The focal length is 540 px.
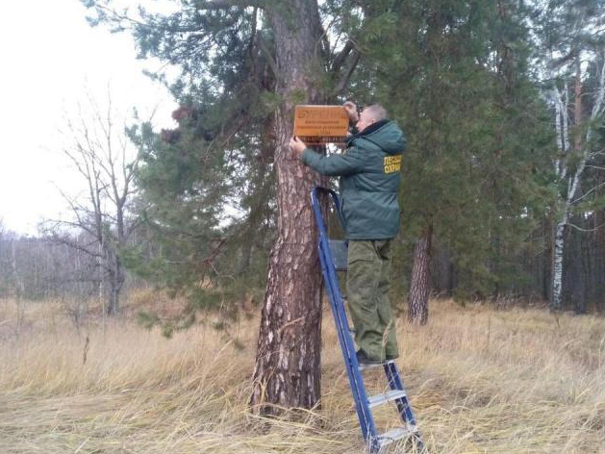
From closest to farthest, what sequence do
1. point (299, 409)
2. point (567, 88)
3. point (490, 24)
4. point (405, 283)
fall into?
point (299, 409) → point (490, 24) → point (405, 283) → point (567, 88)

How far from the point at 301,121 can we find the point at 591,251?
2319cm

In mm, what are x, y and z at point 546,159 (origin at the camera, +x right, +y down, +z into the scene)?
(3157, -876, 6994)

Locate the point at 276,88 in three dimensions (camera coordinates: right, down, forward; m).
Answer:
(-0.23, -1.22, 4.81)

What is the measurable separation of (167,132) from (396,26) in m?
3.30

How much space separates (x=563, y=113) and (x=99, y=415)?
1633 centimetres

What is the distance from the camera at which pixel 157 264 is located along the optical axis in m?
5.95

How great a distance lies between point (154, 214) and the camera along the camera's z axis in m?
6.49

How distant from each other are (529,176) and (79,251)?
465 inches

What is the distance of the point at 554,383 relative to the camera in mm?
5270

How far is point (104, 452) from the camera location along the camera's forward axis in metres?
3.56

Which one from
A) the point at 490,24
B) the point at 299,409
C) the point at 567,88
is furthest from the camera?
the point at 567,88

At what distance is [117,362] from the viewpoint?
5359 millimetres

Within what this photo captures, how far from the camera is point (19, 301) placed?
7.32m

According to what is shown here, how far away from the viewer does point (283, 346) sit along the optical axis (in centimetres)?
419

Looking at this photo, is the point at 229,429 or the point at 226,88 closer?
the point at 229,429

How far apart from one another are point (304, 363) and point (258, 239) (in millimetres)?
2580

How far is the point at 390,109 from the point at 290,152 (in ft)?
4.10

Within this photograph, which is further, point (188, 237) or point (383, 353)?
point (188, 237)

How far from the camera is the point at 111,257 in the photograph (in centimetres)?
1323

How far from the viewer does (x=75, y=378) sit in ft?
16.6

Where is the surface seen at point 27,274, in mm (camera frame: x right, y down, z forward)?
(-5364, 928, 10586)
